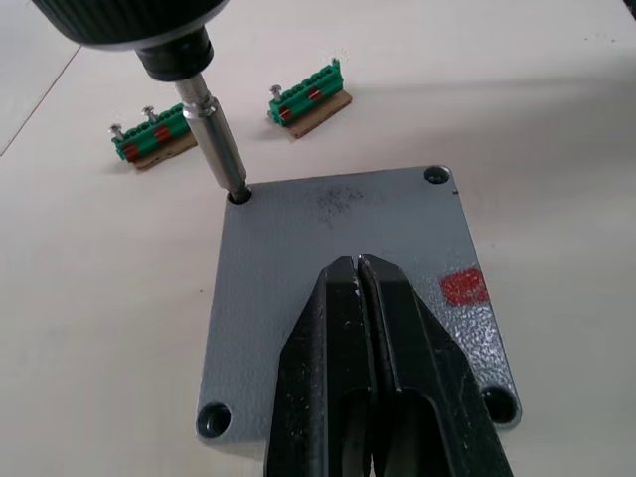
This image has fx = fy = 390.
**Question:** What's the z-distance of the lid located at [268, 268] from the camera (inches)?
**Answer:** Roughly 4.2 inches from the viewpoint.

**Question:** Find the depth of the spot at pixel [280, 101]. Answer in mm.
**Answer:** Roughly 216 millimetres from the viewpoint.

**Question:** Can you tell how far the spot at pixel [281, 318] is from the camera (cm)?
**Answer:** Approximately 9.9 centimetres.

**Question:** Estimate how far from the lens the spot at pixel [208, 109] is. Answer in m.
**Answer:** 0.095 metres, roughly.

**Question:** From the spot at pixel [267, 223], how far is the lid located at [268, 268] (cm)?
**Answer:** I'd say 1.5 centimetres.

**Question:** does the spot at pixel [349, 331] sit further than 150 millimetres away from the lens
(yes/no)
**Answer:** no

